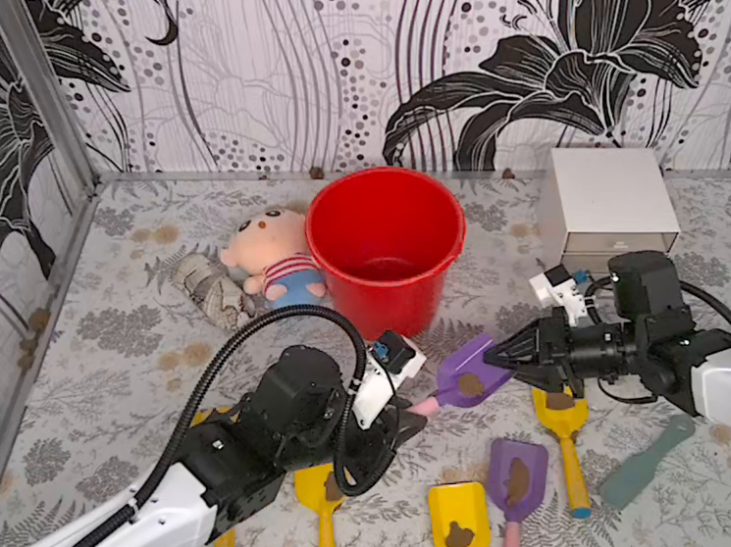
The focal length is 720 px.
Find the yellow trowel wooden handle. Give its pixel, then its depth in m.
(459, 514), 0.859 m
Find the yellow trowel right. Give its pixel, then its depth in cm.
(565, 423), 94.1 cm
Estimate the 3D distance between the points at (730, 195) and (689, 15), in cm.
33.2
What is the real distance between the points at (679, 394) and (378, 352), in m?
0.282
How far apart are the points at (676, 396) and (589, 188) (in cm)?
41.0
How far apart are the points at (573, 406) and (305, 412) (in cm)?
46.5
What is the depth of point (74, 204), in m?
1.250
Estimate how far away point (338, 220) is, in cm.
94.6
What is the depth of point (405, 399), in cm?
78.9
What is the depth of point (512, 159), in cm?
125.1
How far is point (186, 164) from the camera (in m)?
1.253
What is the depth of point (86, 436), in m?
0.943
